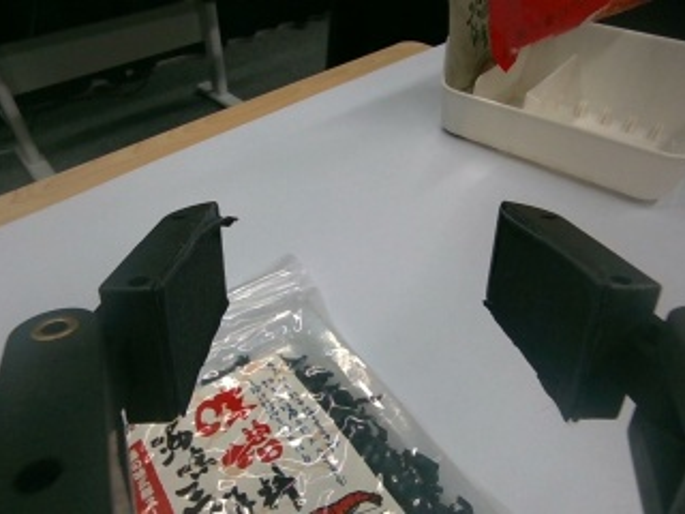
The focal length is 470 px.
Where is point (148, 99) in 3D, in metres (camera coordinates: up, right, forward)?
(0.680, -0.838, 1.978)

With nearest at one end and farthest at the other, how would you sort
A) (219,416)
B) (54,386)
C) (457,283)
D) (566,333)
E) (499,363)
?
(54,386)
(566,333)
(219,416)
(499,363)
(457,283)

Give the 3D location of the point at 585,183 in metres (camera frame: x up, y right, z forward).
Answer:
(0.067, 0.220, 0.426)

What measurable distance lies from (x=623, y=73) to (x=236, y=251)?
419 mm

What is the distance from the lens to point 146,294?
0.072 metres

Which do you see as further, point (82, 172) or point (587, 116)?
point (587, 116)

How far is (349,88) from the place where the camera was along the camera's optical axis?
0.561 metres

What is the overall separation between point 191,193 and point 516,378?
0.292 m

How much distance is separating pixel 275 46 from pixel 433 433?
2521mm

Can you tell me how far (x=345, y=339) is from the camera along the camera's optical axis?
28.6cm

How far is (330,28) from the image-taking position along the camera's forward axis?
1.532 m

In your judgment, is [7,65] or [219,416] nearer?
[219,416]

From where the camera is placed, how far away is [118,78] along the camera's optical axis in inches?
79.73

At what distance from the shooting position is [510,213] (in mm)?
101

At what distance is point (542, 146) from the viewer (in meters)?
0.422

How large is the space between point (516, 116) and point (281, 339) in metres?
0.298

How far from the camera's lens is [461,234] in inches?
14.57
